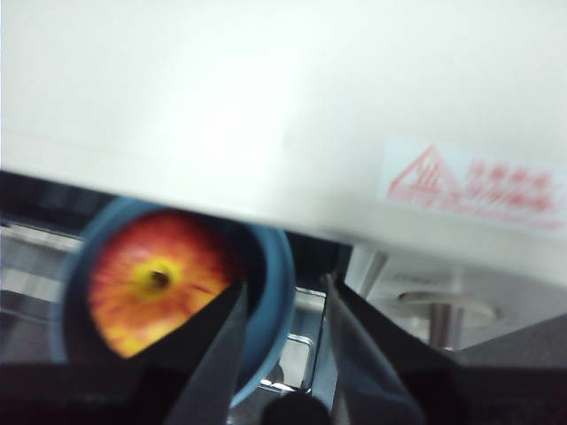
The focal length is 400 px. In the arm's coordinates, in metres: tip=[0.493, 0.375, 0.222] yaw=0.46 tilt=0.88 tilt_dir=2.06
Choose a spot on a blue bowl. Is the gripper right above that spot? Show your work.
Blue bowl: pixel (262, 245)
Spot straight below the gripper: (298, 377)
Offset right in the picture ≈ -0.016 m
Offset up in the picture ≈ 0.042 m
Picture right, in the arm's axes = (cos(yaw), sin(yaw)) = (cos(0.46), sin(0.46)) = (0.896, 0.444)
Picture up, in the arm's axes = (-sin(yaw), cos(yaw)) = (-0.444, 0.896)
Move = offset right × picture right + offset up × picture up = -0.016 × (0.896, 0.444) + 0.042 × (-0.444, 0.896) = (-0.033, 0.031) m
New position = tip + move = (0.493, 0.375) + (-0.033, 0.031) = (0.460, 0.406) m
Length of the move = √((-0.033)² + 0.031²) = 0.045 m
Lined up (within 0.02 m)? 0.045 ≥ 0.02, so no
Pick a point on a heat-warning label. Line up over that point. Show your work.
Heat-warning label: pixel (434, 179)
Spot straight below the gripper: (298, 377)
Offset right in the picture ≈ 0.044 m
Offset up in the picture ≈ 0.035 m
Picture right, in the arm's axes = (cos(yaw), sin(yaw)) = (cos(0.46), sin(0.46)) = (0.896, 0.444)
Picture up, in the arm's axes = (-sin(yaw), cos(yaw)) = (-0.444, 0.896)
Move = offset right × picture right + offset up × picture up = 0.044 × (0.896, 0.444) + 0.035 × (-0.444, 0.896) = (0.024, 0.051) m
New position = tip + move = (0.493, 0.375) + (0.024, 0.051) = (0.517, 0.426) m
Length of the move = √(0.024² + 0.051²) = 0.056 m
Lined up already (within 0.02 m)? 0.056 ≥ 0.02, so no
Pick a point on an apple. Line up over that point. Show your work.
Apple: pixel (166, 263)
Spot straight below the gripper: (298, 377)
Offset right in the picture ≈ -0.059 m
Offset up in the picture ≈ 0.032 m
Picture right, in the arm's axes = (cos(yaw), sin(yaw)) = (cos(0.46), sin(0.46)) = (0.896, 0.444)
Picture up, in the arm's axes = (-sin(yaw), cos(yaw)) = (-0.444, 0.896)
Move = offset right × picture right + offset up × picture up = -0.059 × (0.896, 0.444) + 0.032 × (-0.444, 0.896) = (-0.067, 0.002) m
New position = tip + move = (0.493, 0.375) + (-0.067, 0.002) = (0.426, 0.377) m
Length of the move = √((-0.067)² + 0.002²) = 0.067 m
Lined up already (within 0.02 m)? 0.067 ≥ 0.02, so no
